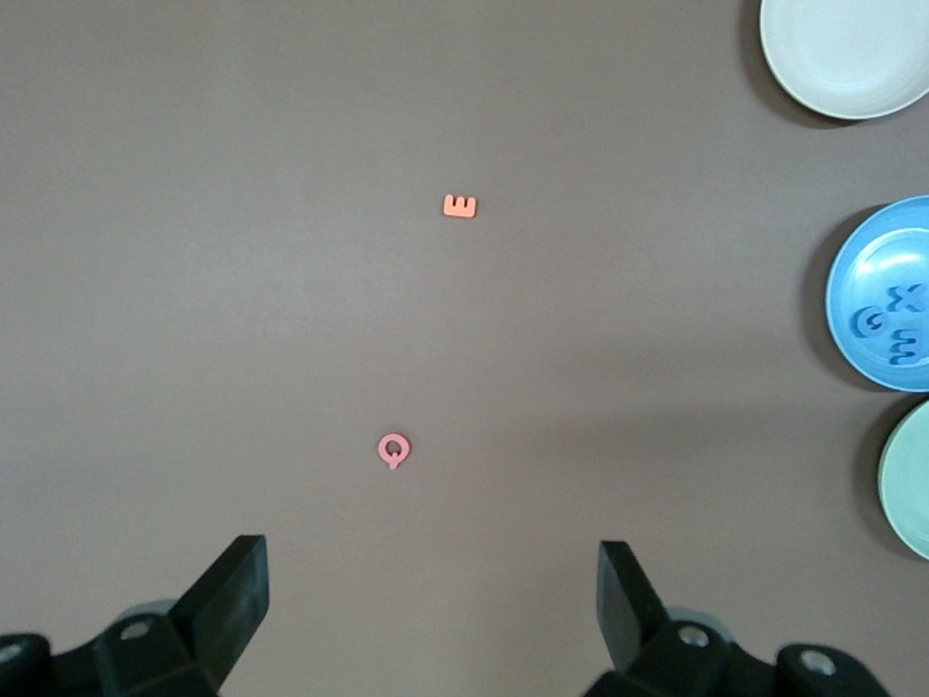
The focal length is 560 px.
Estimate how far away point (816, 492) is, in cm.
61.0
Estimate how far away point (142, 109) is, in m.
0.584
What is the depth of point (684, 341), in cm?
59.6
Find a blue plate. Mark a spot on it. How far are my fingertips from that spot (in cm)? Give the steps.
Where the fingertips would meet: at (433, 567), depth: about 16.4 cm
Blue plate: at (878, 279), depth: about 58.1 cm
Forward = object depth - fingertip depth = 58.1 - 16.4 = 41.7 cm
Right of the fingertips: about 43.8 cm
Down from the fingertips: about -14.1 cm
Straight-line distance = sqrt(forward^2 + right^2 + down^2) = sqrt(41.7^2 + 43.8^2 + (-14.1)^2) = 62.1 cm
